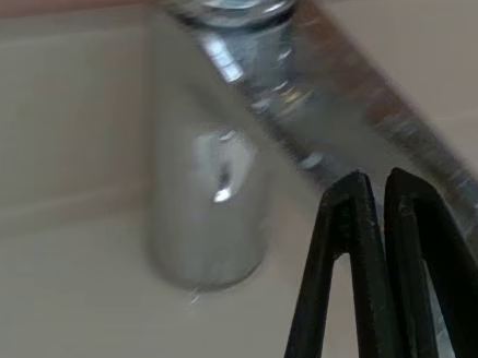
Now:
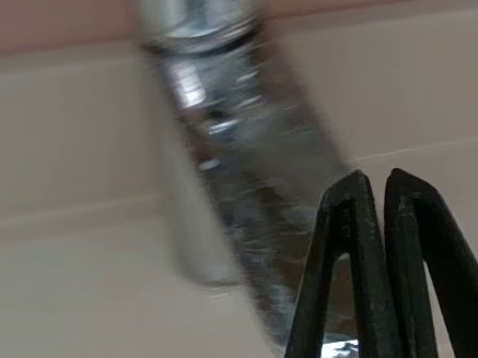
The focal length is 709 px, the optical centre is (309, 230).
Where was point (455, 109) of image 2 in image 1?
[416, 91]
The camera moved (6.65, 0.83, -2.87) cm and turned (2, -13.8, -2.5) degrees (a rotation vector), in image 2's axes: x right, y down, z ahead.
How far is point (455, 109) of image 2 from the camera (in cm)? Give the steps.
In image 1: (416, 91)
Lens distortion: small
With the camera's turn undone = (416, 91) rotated by (-2, 13.8, 2.5) degrees = (606, 117)
Disparity in x = 606 − 455 = 151 px
Pixels from centre = 606 − 309 = 297 px
Depth = (focal length × move right − pixels from centre × move ahead) / disparity = (709 × 6.65 − 297 × (-2.87)) / 151 = (4714.85 − (-852.39)) / 151 = 5567.24 / 151 = 36.9 cm
